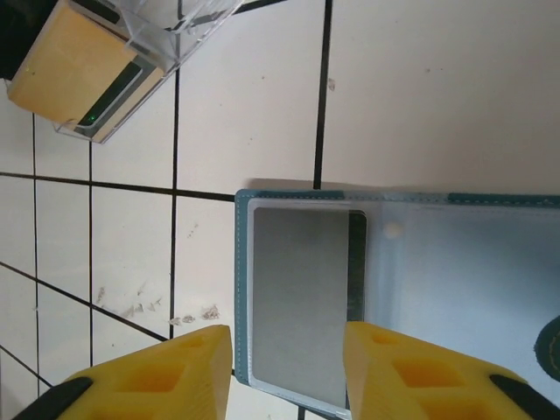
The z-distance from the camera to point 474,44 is 124 mm.
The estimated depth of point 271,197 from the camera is 170 mm.
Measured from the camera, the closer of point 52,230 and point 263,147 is point 263,147.
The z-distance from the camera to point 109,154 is 254 mm.
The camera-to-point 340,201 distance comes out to 146 mm.
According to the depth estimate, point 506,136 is 120 mm from the camera.
